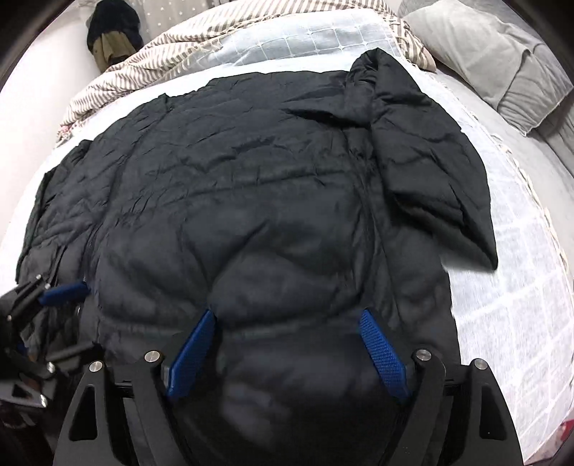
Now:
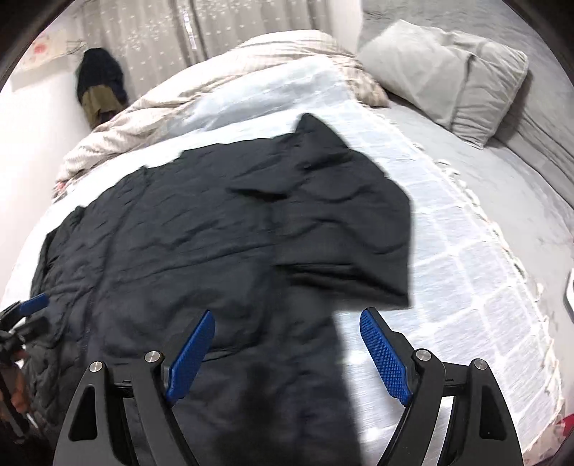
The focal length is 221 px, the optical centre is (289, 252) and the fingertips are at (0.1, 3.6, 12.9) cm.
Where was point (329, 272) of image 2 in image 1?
[442, 215]
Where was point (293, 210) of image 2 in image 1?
[389, 136]
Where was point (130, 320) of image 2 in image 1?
[143, 267]
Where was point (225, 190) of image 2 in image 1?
[277, 111]
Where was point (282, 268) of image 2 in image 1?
[389, 200]
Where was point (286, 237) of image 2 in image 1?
[393, 163]
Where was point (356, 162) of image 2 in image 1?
[433, 108]
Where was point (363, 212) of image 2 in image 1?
[454, 159]
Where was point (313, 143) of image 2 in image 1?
[392, 77]
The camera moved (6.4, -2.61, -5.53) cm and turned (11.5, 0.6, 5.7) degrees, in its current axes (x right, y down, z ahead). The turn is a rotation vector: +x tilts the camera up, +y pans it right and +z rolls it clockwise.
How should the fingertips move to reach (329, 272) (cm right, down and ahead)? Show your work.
Match in image 1: (442, 215)
Lens distortion: too large to triangulate
Depth by eye ≈ 18.5 cm
Right of the camera = (x - centre x) · depth / focal length = (329 - 289) · 18.5 / 221 = 3.3 cm
Down from the camera = (y - centre y) · depth / focal length = (272 - 252) · 18.5 / 221 = 1.7 cm
Offset = (right, down, depth) - fingertips = (3.3, 1.7, 18.5) - (0.1, 3.6, 12.9) = (3.2, -1.9, 5.6) cm
Would the fingertips close on that exact spot? no
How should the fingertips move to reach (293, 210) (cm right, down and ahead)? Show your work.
Match in image 1: (389, 136)
Lens distortion: too large to triangulate
Depth by eye ≈ 21.4 cm
Right of the camera = (x - centre x) · depth / focal length = (293 - 289) · 21.4 / 221 = 0.4 cm
Down from the camera = (y - centre y) · depth / focal length = (210 - 252) · 21.4 / 221 = -4.1 cm
Offset = (right, down, depth) - fingertips = (0.4, -4.1, 21.4) - (0.1, 3.6, 12.9) = (0.3, -7.7, 8.5) cm
Would the fingertips close on that exact spot? no
